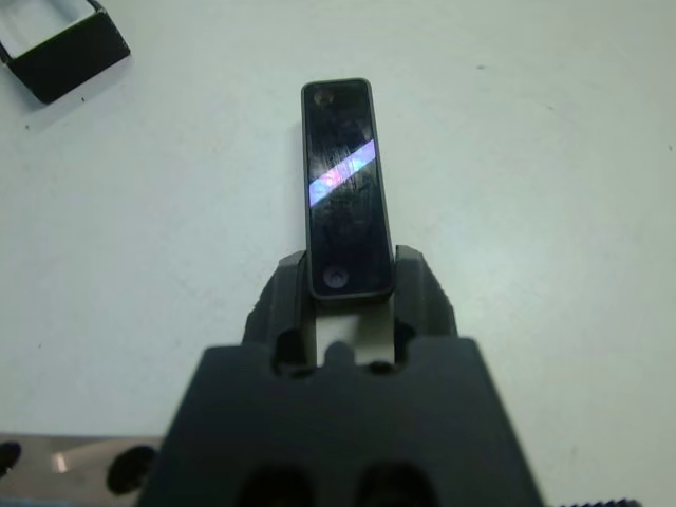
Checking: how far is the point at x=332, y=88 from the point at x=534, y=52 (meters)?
The distance is about 0.111 metres.
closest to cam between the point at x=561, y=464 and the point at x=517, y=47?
The nearer one is the point at x=561, y=464.
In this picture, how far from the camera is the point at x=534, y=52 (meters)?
0.152 metres from the camera.
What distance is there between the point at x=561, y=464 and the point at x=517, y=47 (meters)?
Roughly 0.181 metres in a straight line.
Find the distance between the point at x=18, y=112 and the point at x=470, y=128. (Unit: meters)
About 0.212 metres.
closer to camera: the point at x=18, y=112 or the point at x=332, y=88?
The point at x=332, y=88 is nearer.
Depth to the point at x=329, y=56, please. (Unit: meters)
That's 0.151 metres.
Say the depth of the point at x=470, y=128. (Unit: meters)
0.136 metres or so.
